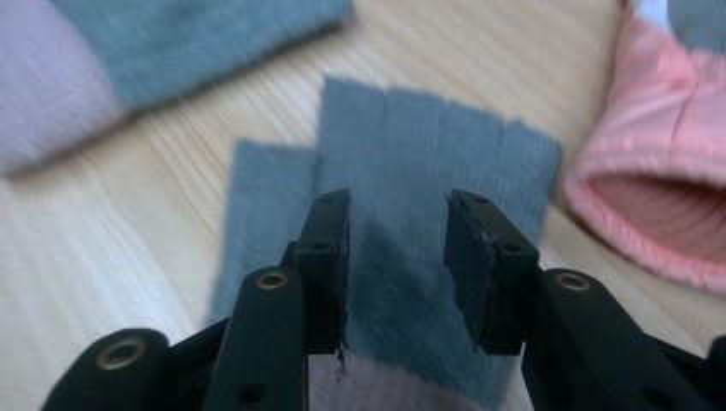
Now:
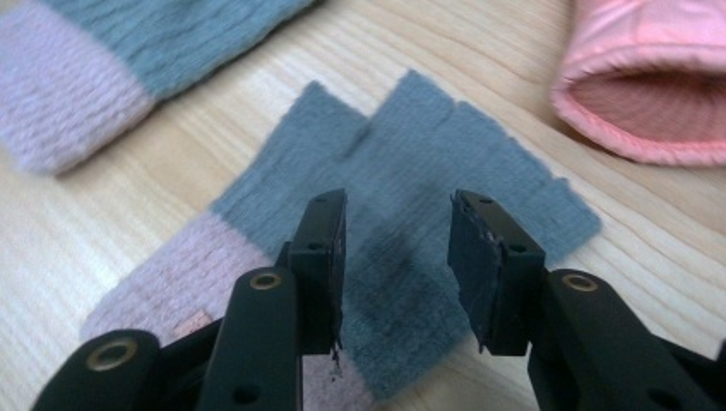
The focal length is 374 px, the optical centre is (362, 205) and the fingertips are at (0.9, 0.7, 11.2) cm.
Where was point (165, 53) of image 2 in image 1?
[148, 62]
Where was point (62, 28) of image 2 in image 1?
[50, 21]
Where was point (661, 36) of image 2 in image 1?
[707, 145]
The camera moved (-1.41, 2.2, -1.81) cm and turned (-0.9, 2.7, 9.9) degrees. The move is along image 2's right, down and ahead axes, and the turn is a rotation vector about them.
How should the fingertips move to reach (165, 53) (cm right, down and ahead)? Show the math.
Match in image 1: (148, 62)
Lens distortion: small
Without the rotation = (148, 62) rotated by (0.9, -2.7, -9.9) degrees = (100, 93)
Parallax in x = 100 − 165 = -65 px
Pixels from centre = 100 − 362 = -262 px
Depth = (focal length × move right − pixels from centre × move ahead) ÷ parallax = (374 × (-1.41) − (-262) × (-1.81)) ÷ (-65) = (-527.34 − 474.22) ÷ (-65) = -1001.56 ÷ (-65) = 15.4 cm
Right of the camera = (x − centre x) × depth ÷ focal length = (165 − 362) × 15.4 ÷ 374 = -8.1 cm
Down from the camera = (y − centre y) × depth ÷ focal length = (53 − 205) × 15.4 ÷ 374 = -6.3 cm
From the fingertips = (right, down, depth) − fingertips = (-8.1, -6.3, 15.4) − (0.9, 0.7, 11.2) = (-9.0, -7.0, 4.2) cm
Between the fingers? no
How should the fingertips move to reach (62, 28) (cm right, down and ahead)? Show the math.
Match in image 1: (50, 21)
Lens distortion: small
Without the rotation = (50, 21) rotated by (0.9, -2.7, -9.9) degrees = (-13, 66)
Parallax in x = -13 − 62 = -75 px
Pixels from centre = -13 − 362 = -375 px
Depth = (focal length × move right − pixels from centre × move ahead) ÷ parallax = (374 × (-1.41) − (-375) × (-1.81)) ÷ (-75) = (-527.34 − 678.75) ÷ (-75) = -1206.09 ÷ (-75) = 16.1 cm
Right of the camera ≈ -13.1 cm
Down from the camera ≈ -7.7 cm
From the fingertips = (right, down, depth) − fingertips = (-13.1, -7.7, 16.1) − (0.9, 0.7, 11.2) = (-14.0, -8.4, 4.9) cm
Between the fingers? no
